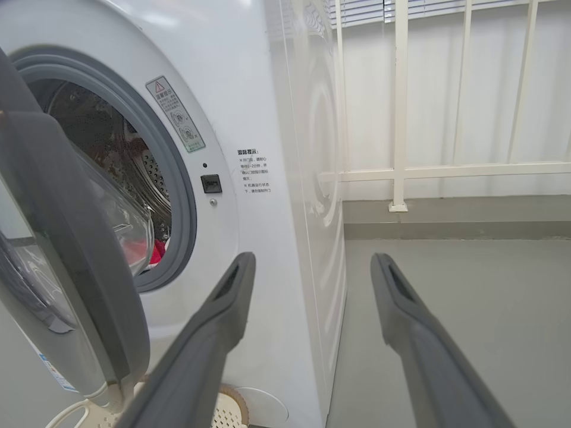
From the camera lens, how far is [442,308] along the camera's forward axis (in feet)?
2.52

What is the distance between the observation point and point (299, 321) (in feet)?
1.25

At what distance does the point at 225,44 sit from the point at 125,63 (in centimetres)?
12.8

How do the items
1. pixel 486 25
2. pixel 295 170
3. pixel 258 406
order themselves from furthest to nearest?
pixel 486 25, pixel 258 406, pixel 295 170

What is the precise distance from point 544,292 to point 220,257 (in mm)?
915

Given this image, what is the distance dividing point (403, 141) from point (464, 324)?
2.440 feet

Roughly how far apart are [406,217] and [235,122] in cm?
103.1

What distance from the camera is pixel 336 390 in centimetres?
58.0

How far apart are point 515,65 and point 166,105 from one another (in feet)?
4.24

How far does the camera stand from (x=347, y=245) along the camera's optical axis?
1.18 metres

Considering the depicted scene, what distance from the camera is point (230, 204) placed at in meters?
0.36

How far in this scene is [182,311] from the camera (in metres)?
0.46

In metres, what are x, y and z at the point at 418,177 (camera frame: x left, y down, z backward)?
(-0.561, -0.155, -1.218)

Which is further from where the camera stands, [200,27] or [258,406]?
[258,406]

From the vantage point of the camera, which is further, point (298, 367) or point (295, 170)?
point (298, 367)

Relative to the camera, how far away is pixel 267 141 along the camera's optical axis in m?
0.30

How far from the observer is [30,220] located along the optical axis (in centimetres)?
17.8

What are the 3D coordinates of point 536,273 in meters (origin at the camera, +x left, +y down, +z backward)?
(-0.785, 0.184, -0.838)

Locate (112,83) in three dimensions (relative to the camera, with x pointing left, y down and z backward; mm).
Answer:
(192, -145, -343)

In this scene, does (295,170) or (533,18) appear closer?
(295,170)

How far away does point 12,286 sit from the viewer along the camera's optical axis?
1.532ft

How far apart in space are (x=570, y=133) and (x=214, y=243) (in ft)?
4.61

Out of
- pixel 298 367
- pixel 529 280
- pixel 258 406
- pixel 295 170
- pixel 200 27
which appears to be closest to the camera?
pixel 200 27
